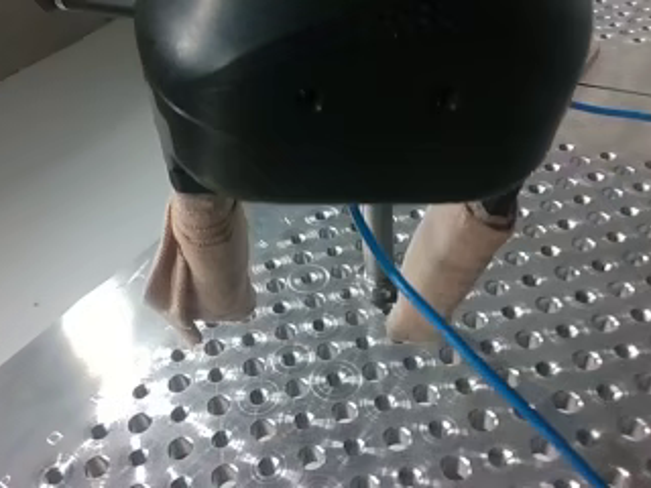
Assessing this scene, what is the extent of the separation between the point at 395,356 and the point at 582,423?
6.4 cm

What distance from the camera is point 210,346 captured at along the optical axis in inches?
9.51

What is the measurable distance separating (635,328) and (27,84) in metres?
2.42

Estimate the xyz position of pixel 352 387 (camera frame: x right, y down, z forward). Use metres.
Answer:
(0.010, 0.051, 0.218)

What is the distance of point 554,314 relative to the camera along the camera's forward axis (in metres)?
0.23

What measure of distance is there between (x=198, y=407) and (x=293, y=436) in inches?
1.48

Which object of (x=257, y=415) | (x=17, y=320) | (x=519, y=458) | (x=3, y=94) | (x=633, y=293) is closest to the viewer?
(x=519, y=458)

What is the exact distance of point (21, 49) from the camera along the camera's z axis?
234.9cm

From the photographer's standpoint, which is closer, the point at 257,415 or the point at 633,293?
the point at 257,415

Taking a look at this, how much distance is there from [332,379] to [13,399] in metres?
0.12

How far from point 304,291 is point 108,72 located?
7.282 feet

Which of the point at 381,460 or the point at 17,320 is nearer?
the point at 381,460

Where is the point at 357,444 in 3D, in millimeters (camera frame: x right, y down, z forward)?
(10, 66, 201)

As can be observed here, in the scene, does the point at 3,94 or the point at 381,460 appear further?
the point at 3,94

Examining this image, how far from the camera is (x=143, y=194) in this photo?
1.57 metres

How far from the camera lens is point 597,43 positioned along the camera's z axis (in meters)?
0.41

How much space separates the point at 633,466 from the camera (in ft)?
0.61

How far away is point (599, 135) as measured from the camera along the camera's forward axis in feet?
1.07

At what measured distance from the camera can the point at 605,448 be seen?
0.19 m

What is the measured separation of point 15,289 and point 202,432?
129.4 centimetres

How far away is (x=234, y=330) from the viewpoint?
24.5cm

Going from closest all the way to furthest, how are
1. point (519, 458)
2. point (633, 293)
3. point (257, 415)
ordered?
point (519, 458)
point (257, 415)
point (633, 293)

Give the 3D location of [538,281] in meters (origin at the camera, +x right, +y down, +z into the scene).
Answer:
(0.084, 0.015, 0.250)
